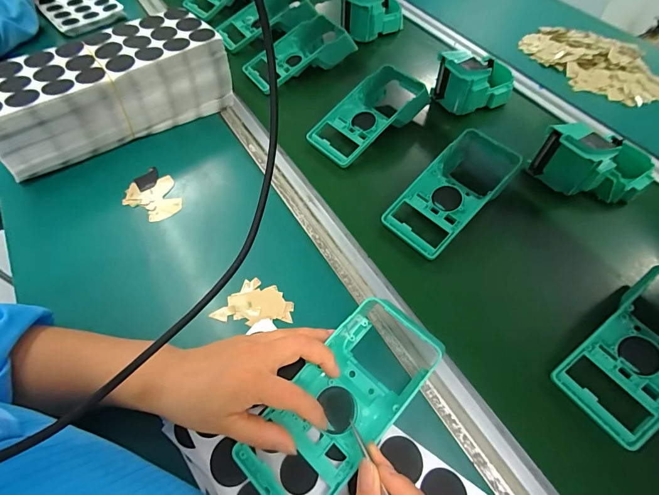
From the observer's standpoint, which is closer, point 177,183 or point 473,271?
point 473,271

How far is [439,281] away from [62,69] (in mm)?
530

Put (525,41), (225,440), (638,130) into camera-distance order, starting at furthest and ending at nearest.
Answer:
(525,41) > (638,130) > (225,440)

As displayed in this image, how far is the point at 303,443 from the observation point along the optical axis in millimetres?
273

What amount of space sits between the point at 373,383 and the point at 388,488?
0.105 meters

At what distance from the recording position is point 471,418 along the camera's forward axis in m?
0.313

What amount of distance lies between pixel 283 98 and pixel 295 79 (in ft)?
0.125

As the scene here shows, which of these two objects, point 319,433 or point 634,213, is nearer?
point 319,433

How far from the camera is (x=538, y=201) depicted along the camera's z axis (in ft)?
1.508

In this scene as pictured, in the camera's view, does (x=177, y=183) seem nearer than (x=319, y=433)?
No

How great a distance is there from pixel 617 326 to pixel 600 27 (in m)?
0.669

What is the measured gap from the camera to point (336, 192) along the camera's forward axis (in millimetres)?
490

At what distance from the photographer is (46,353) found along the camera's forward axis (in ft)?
0.887

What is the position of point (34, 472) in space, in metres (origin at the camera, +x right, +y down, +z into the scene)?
(-0.151, 0.115, 0.180)

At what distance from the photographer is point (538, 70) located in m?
0.620

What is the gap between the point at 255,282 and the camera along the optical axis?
14.98 inches

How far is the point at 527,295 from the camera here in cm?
38.8

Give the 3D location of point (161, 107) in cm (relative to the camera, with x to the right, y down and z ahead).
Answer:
(-23.3, -19.5, 48.6)

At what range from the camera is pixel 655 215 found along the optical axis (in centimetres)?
44.2

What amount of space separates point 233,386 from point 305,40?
61.4 cm

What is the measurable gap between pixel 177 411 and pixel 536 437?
13.01 inches

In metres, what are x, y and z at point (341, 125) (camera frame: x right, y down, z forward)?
(0.018, -0.175, 0.506)

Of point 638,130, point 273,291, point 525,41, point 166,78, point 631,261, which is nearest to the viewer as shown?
point 273,291
